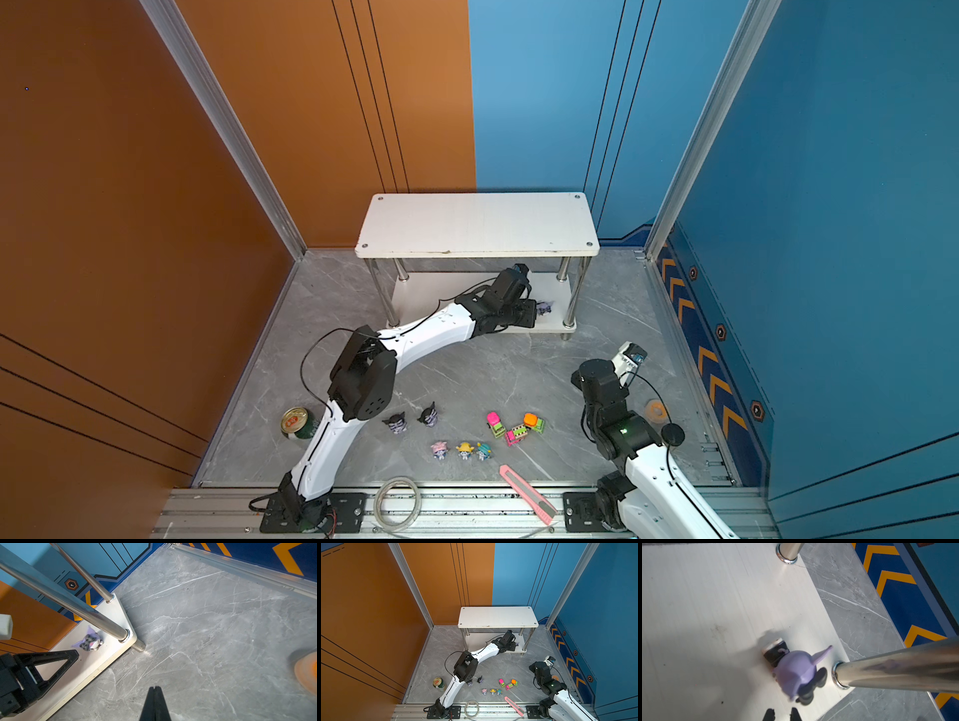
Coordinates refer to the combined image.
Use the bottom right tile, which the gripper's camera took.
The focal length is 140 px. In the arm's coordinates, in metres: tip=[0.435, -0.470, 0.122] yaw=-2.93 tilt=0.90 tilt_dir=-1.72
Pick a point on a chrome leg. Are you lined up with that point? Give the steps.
Chrome leg: at (913, 671)
Going straight down, the gripper lands at: (767, 709)
Offset right in the image: about 0.078 m
Offset up in the image: about 0.025 m
Image right, in the arm's axes = (cos(yaw), sin(yaw)) = (cos(-2.93), sin(-2.93)) = (-0.978, -0.210)
Image up, in the arm's axes = (-sin(yaw), cos(yaw)) = (0.210, -0.978)
Move = offset right * image right + offset up * image up = 0.078 * (-0.978, -0.210) + 0.025 * (0.210, -0.978) = (-0.071, -0.041) m
New position = tip + move = (0.435, -0.470) + (-0.071, -0.041) = (0.364, -0.511) m
Distance to move = sqrt((-0.071)^2 + (-0.041)^2) = 0.082 m
Lined up (within 0.02 m)? 0.082 >= 0.02, so no
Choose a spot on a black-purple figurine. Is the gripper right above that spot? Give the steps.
Black-purple figurine: at (795, 673)
Going straight down, the gripper lands at: (767, 709)
Offset right in the image: about 0.009 m
Offset up in the image: about 0.025 m
Image right, in the arm's axes = (cos(yaw), sin(yaw)) = (cos(-2.93), sin(-2.93)) = (-0.978, -0.210)
Image up, in the arm's axes = (-sin(yaw), cos(yaw)) = (0.210, -0.978)
Move = offset right * image right + offset up * image up = 0.009 * (-0.978, -0.210) + 0.025 * (0.210, -0.978) = (-0.004, -0.026) m
New position = tip + move = (0.435, -0.470) + (-0.004, -0.026) = (0.431, -0.496) m
Distance to move = sqrt((-0.004)^2 + (-0.026)^2) = 0.026 m
Lined up (within 0.02 m)? 0.026 >= 0.02, so no
